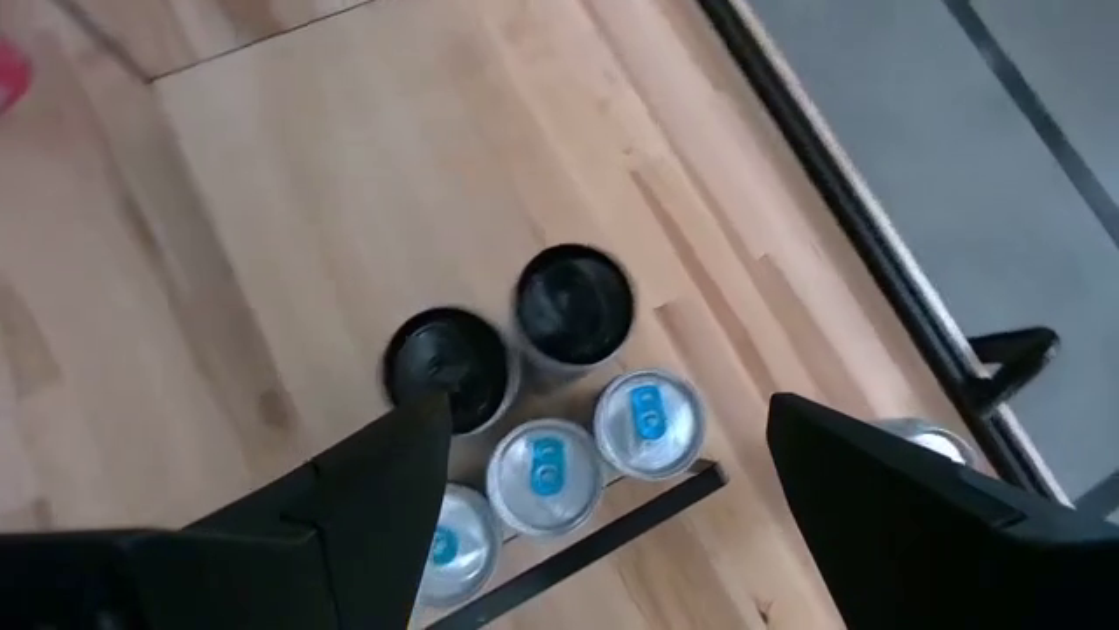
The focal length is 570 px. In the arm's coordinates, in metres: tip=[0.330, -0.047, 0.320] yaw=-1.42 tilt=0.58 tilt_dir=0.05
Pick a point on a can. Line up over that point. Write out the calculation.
Can: at (546, 464)
Spot straight below the gripper: (572, 428)
Error right in the picture ≈ -0.011 m
Error up in the picture ≈ -0.015 m
Picture right, in the arm's axes = (cos(yaw), sin(yaw)) = (cos(-1.42), sin(-1.42)) = (0.150, -0.989)
Picture up, in the arm's axes = (-sin(yaw), cos(yaw)) = (0.989, 0.150)
Move = error right × picture right + error up × picture up = -0.011 × (0.150, -0.989) + (-0.015) × (0.989, 0.150) = (-0.016, 0.009) m
Target = tip + move = (0.330, -0.047) + (-0.016, 0.009) = (0.314, -0.038) m
Distance to move = √((-0.016)² + 0.009²) = 0.018 m
Lined up to begin with (within 0.02 m)? 0.018 < 0.02, so yes
